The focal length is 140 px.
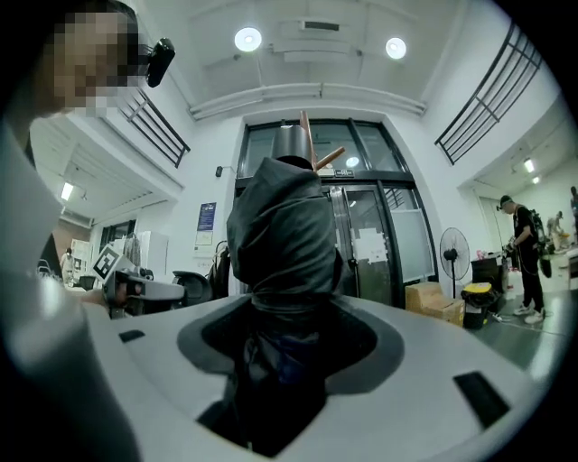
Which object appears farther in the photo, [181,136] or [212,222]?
[181,136]

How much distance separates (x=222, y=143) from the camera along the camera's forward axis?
2252 millimetres

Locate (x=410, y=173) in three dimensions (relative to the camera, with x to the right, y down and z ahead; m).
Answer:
(2.349, -1.078, 2.027)

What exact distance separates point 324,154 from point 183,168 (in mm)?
2825

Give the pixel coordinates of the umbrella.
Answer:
(284, 235)

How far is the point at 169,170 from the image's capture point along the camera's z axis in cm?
170.5

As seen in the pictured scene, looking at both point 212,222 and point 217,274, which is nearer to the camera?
point 217,274

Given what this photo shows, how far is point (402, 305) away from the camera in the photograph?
149.4cm

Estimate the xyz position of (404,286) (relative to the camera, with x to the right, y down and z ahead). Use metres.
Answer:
(1.691, 0.848, 1.576)

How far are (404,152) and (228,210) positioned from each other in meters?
3.526

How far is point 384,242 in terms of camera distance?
183.7 centimetres

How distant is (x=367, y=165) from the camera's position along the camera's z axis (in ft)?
7.494

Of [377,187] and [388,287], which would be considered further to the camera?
[377,187]

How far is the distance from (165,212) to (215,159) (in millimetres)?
1335

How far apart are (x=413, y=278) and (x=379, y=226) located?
1020 mm

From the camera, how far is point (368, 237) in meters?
1.877

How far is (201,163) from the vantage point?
2.153m

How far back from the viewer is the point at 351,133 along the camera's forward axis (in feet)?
8.438
